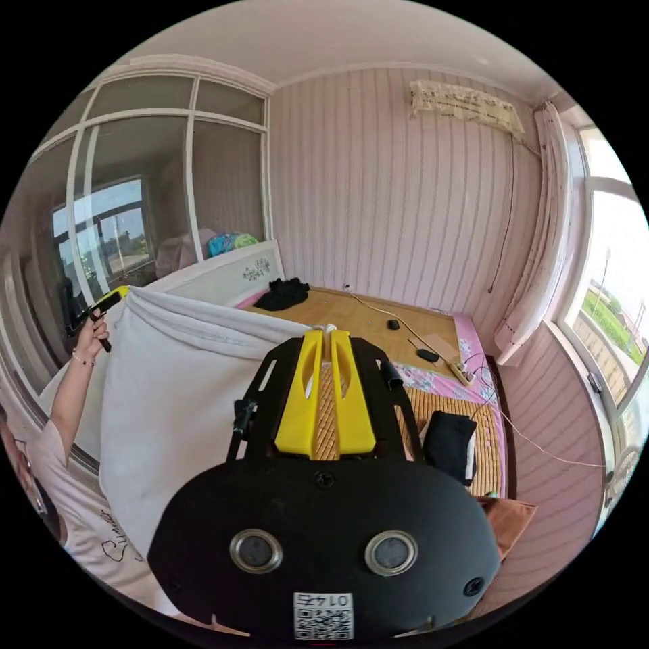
(1) What depth does the camera see the power strip at (461, 373) at? Give it in inches. Digits only.
Solution: 32
(2) need distance the power strip at (461, 373) to the spot at pixel (359, 426)
Give it in inches. Digits only.
Solution: 40
(3) Measure how far the spot at pixel (420, 295) and the spot at pixel (366, 445) are from each other. Give it in inches. Digits only.
Solution: 61
(4) If you measured straight from the spot at pixel (403, 476) to the spot at pixel (263, 437) with a ruler, what would you get? Give it in inches. Digits only.
Solution: 2
(5) depth of the spot at pixel (420, 295)
Give it in inches. Digits only.
Solution: 55
(6) What is the depth value of the spot at pixel (366, 445)? Give it in inches. Digits only.
Solution: 2
